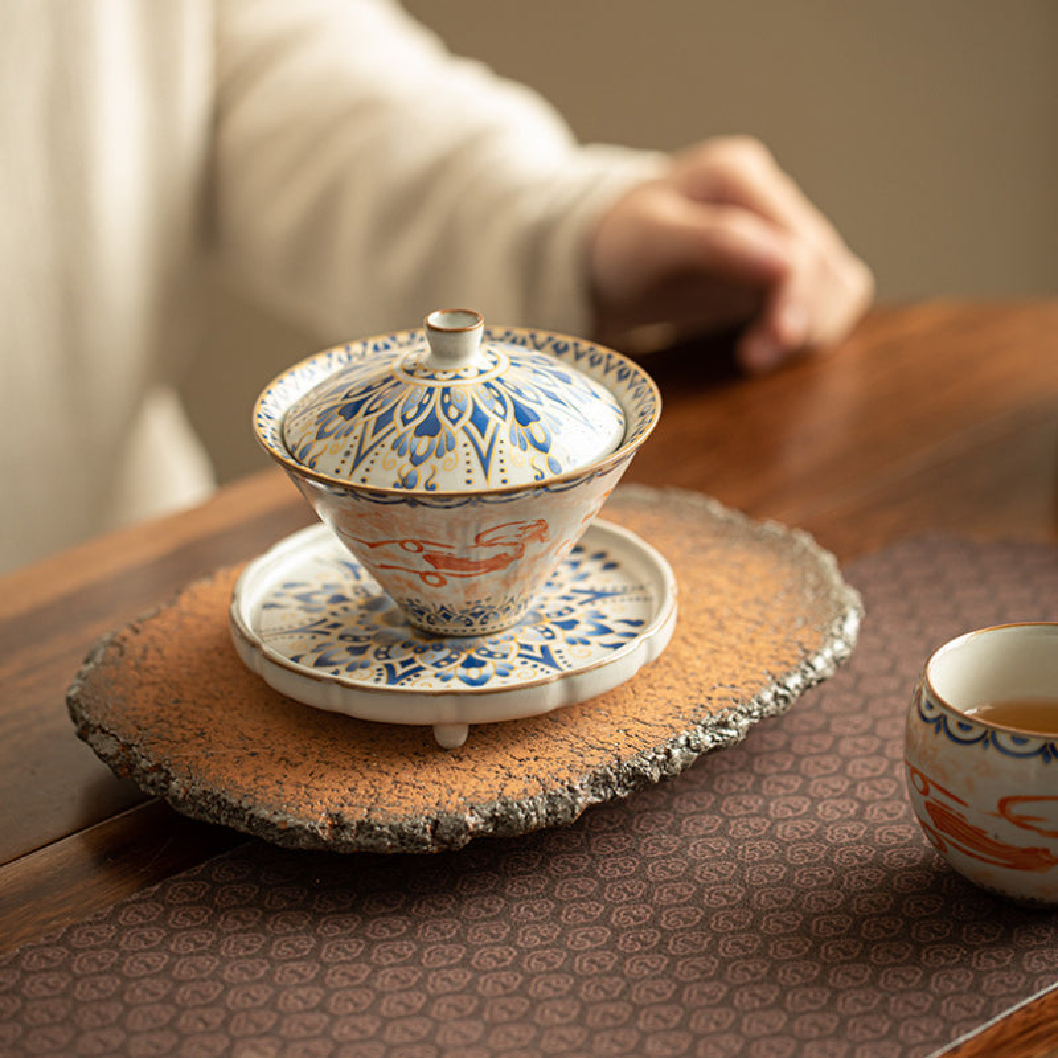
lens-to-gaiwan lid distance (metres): 0.47
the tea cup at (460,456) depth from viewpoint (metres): 0.46
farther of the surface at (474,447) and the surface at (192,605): surface at (192,605)
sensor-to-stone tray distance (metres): 0.47
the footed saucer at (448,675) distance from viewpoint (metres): 0.49
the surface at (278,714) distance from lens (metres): 0.50
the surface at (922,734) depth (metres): 0.45
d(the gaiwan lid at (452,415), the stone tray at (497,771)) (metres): 0.09
